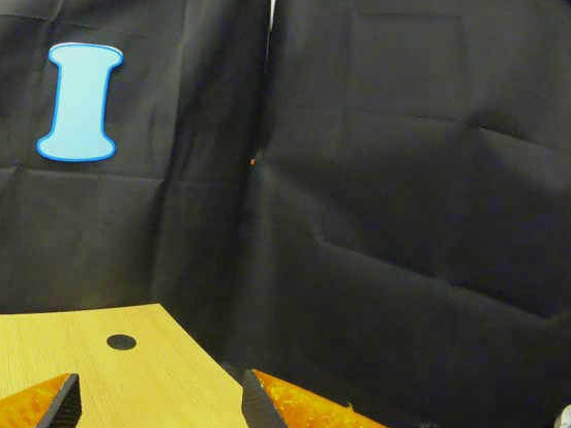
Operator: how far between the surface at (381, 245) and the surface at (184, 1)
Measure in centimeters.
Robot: 82.6
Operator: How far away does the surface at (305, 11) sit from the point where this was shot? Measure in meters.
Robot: 0.918
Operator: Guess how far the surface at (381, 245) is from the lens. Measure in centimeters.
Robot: 74.8
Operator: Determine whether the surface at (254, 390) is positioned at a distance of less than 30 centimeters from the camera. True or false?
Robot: True
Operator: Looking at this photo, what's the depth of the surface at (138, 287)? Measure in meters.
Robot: 0.686
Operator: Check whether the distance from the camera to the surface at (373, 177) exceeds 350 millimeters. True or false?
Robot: True
